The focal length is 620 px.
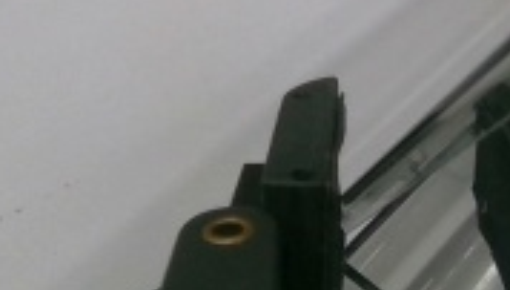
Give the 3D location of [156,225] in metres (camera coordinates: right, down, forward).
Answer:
(-0.029, 0.024, 0.194)

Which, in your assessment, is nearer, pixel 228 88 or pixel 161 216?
pixel 161 216

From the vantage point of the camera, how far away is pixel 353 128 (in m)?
0.207

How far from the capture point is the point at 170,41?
9.62 inches

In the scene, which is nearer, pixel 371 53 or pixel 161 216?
pixel 161 216

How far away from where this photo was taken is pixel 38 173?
0.212 meters

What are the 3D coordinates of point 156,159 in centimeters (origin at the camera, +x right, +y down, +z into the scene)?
(-3.1, 0.4, 21.0)

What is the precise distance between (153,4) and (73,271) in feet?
0.385

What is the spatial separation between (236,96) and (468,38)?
3.53 inches

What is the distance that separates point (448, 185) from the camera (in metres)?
0.187

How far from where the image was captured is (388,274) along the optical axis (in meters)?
0.173

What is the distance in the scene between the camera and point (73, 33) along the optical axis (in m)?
0.254

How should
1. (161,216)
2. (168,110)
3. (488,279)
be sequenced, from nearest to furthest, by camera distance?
1. (488,279)
2. (161,216)
3. (168,110)

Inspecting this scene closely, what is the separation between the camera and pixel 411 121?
8.05 inches

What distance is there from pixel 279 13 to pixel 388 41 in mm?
46

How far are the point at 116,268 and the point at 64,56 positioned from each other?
0.096m

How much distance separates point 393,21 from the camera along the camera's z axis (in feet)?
0.775

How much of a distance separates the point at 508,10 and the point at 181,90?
130 millimetres

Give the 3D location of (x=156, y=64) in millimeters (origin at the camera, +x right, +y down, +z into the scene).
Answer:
(-36, -30, 237)

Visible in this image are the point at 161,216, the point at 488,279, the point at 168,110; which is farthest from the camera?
the point at 168,110

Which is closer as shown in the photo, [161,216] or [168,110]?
[161,216]

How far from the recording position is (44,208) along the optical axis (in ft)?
0.669

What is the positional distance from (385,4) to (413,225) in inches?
4.00
